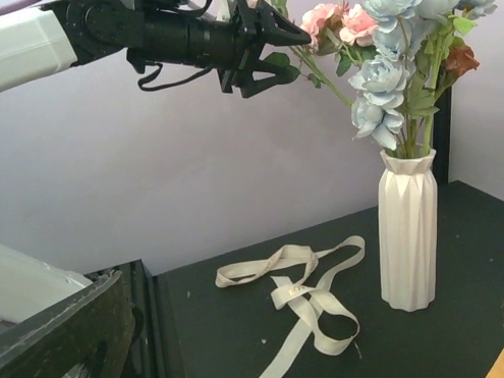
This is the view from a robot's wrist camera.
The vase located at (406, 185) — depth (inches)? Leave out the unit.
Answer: 20.4
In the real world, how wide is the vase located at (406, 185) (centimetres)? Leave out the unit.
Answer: 7.8
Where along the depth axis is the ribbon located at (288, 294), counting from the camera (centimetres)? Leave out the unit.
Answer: 60.7
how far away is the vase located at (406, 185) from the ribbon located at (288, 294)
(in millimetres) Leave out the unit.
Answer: 250
